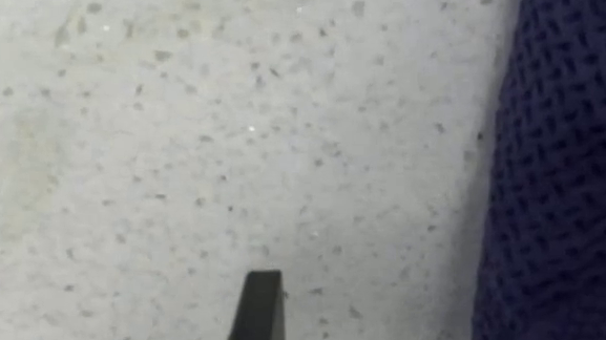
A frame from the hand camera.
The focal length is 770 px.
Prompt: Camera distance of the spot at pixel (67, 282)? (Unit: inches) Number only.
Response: 7.6

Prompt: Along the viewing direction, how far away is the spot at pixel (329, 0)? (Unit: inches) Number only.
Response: 6.6

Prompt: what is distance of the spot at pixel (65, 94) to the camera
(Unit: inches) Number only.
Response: 7.0

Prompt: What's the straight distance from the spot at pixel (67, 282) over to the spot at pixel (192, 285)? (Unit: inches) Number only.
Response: 1.2

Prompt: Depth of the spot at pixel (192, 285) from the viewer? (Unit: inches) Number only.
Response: 7.6

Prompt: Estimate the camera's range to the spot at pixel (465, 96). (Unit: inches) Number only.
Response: 6.8

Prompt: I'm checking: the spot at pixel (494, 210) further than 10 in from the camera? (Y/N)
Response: N

